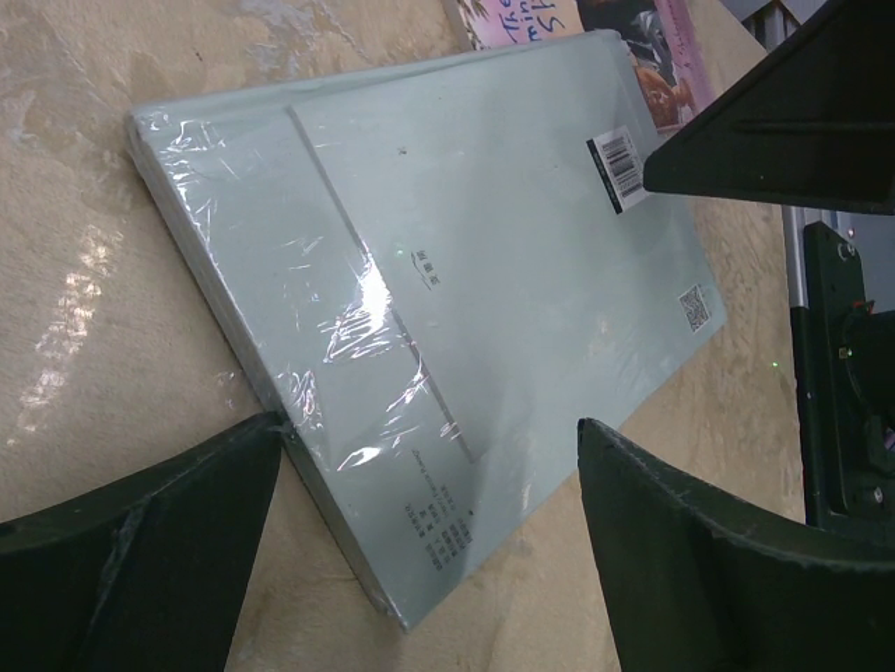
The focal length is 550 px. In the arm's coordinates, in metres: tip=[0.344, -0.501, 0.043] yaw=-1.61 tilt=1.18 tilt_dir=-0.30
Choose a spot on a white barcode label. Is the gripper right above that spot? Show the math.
White barcode label: at (613, 150)
Spot straight below the gripper: (412, 433)
Offset right in the picture ≈ 0.090 m
Offset up in the picture ≈ 0.122 m
Picture right, in the arm's axes = (cos(yaw), sin(yaw)) = (cos(-1.61), sin(-1.61)) = (-0.039, -0.999)
Picture up, in the arm's axes = (-sin(yaw), cos(yaw)) = (0.999, -0.039)
Move = offset right * picture right + offset up * picture up = 0.090 * (-0.039, -0.999) + 0.122 * (0.999, -0.039) = (0.118, -0.095) m
Goal = tip + move = (0.344, -0.501) + (0.118, -0.095) = (0.462, -0.596) m
Length of the move = sqrt(0.118^2 + (-0.095)^2) = 0.151 m
Lined up (within 0.02 m)? 0.151 >= 0.02, so no
